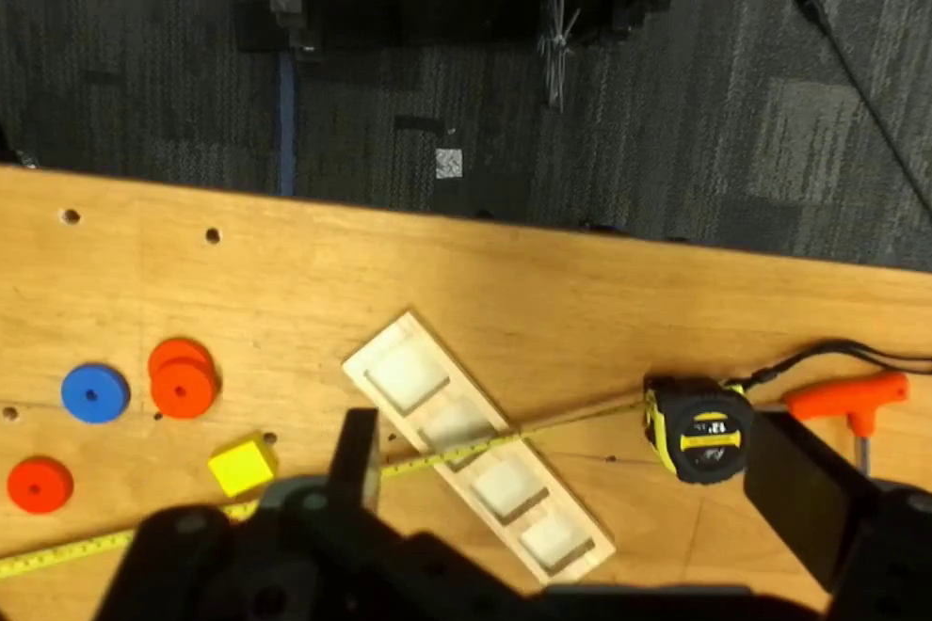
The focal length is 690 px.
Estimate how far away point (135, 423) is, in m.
0.431
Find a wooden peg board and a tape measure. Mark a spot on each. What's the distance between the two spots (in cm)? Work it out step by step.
Wooden peg board: pixel (402, 370), depth ≈ 42.5 cm
Tape measure: pixel (699, 412), depth ≈ 40.7 cm
Offset in the image plane ≈ 17.8 cm
Depth offset = 42.5 − 40.7 = 1.8 cm
Total distance = √(offset in the image plane² + depth offset²) = √(17.8² + 1.8²) = 17.9 cm
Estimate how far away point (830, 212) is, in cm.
132.1
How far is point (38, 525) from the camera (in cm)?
44.7
